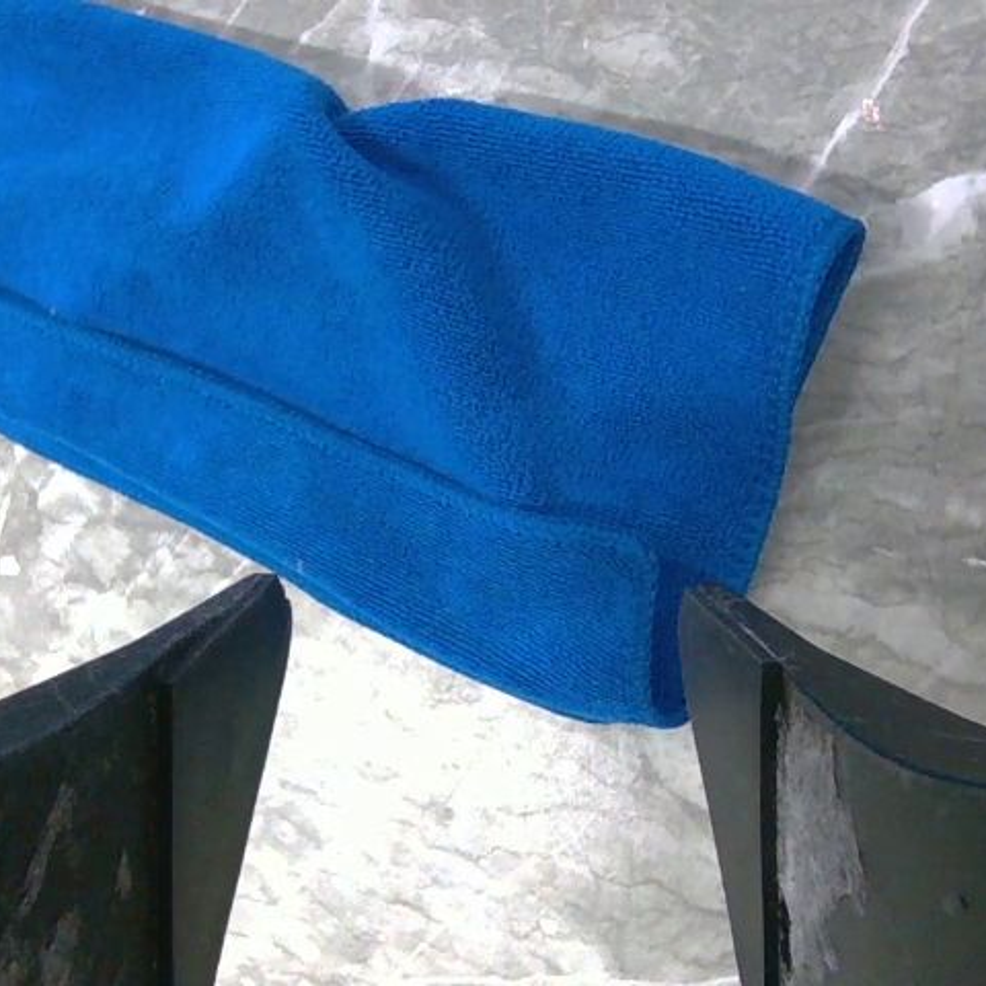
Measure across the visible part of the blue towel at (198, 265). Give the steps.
Real size ≈ 12.4 cm
Edges: (124, 491), (268, 58)
Apparent size = √((268 - 124)² + (491 - 58)²) = 456 px
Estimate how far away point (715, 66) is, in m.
0.20
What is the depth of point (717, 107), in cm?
19.5
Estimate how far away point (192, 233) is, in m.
0.23
